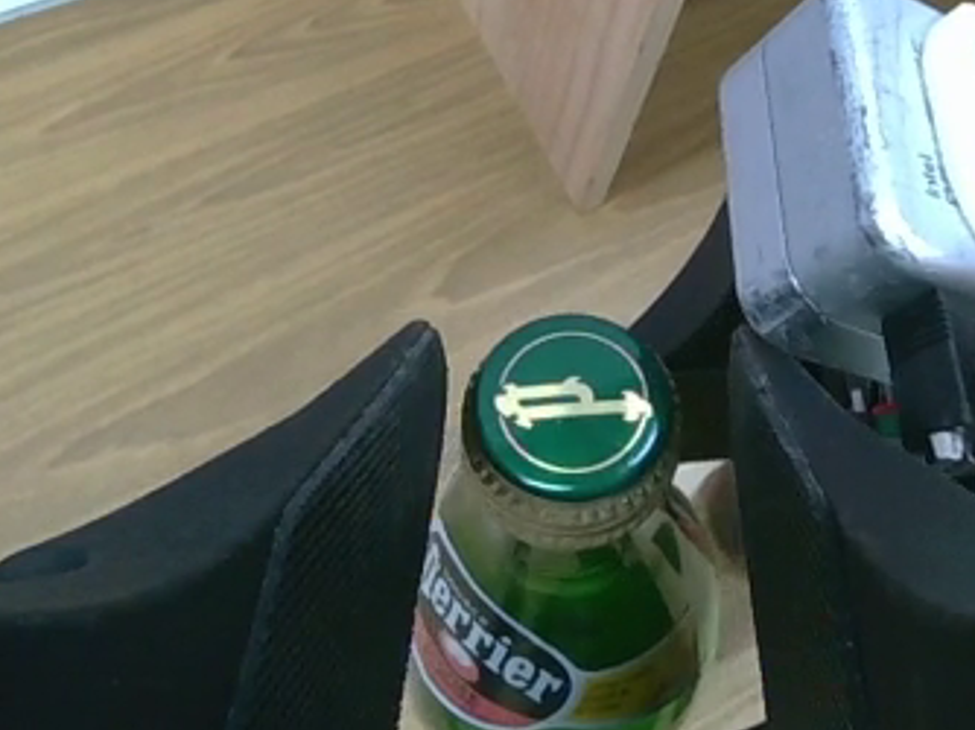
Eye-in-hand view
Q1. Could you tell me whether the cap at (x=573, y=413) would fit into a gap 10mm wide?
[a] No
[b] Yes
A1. [a] No

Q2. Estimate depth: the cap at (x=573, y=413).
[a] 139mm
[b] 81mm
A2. [a] 139mm

